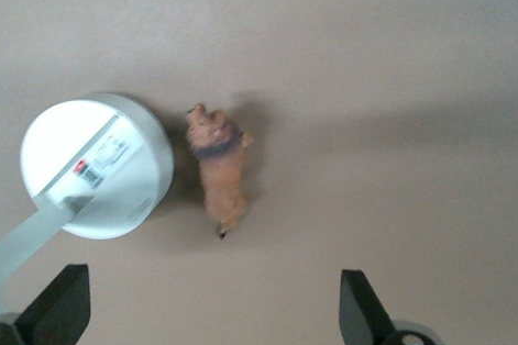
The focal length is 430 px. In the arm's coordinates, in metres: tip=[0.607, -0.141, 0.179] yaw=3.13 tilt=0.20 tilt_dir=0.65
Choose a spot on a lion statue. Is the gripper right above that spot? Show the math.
Lion statue: pixel (220, 167)
Spot straight below the gripper: (266, 159)
Gap right in the picture: about -0.025 m
Gap up in the picture: about 0.011 m
Picture right, in the arm's axes = (cos(yaw), sin(yaw)) = (cos(3.13), sin(3.13)) = (-1.000, 0.012)
Picture up, in the arm's axes = (-sin(yaw), cos(yaw)) = (-0.012, -1.000)
Move = gap right * picture right + gap up * picture up = -0.025 * (-1.000, 0.012) + 0.011 * (-0.012, -1.000) = (0.025, -0.011) m
New position = tip + move = (0.607, -0.141) + (0.025, -0.011) = (0.632, -0.152) m
Length of the move = sqrt(0.025^2 + (-0.011)^2) = 0.027 m
Lined up (within 0.02 m)? 0.027 >= 0.02, so no
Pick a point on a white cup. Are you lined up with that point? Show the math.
White cup: pixel (95, 167)
Spot straight below the gripper: (266, 159)
Gap right in the picture: about -0.138 m
Gap up in the picture: about -0.004 m
Picture right, in the arm's axes = (cos(yaw), sin(yaw)) = (cos(3.13), sin(3.13)) = (-1.000, 0.012)
Picture up, in the arm's axes = (-sin(yaw), cos(yaw)) = (-0.012, -1.000)
Move = gap right * picture right + gap up * picture up = -0.138 * (-1.000, 0.012) + (-0.004) * (-0.012, -1.000) = (0.138, 0.002) m
New position = tip + move = (0.607, -0.141) + (0.138, 0.002) = (0.745, -0.139) m
Length of the move = sqrt(0.138^2 + 0.002^2) = 0.138 m
Lined up (within 0.02 m)? 0.138 >= 0.02, so no
